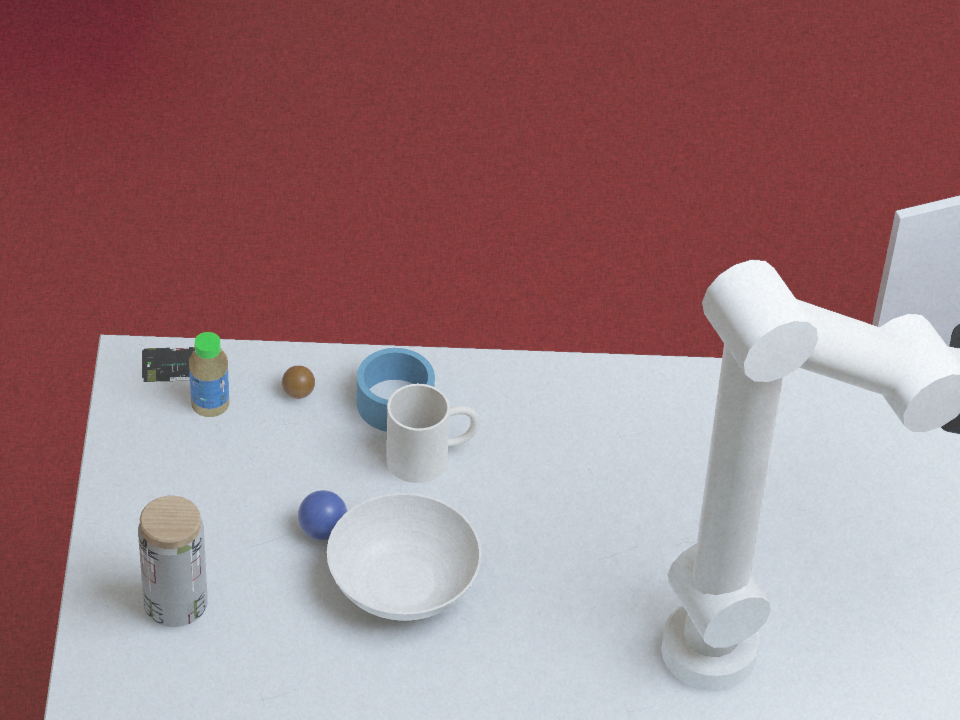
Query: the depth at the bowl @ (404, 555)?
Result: Approximately 318 centimeters
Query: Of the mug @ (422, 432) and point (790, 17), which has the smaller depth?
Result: The mug @ (422, 432)
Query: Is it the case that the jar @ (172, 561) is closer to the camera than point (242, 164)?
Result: Yes
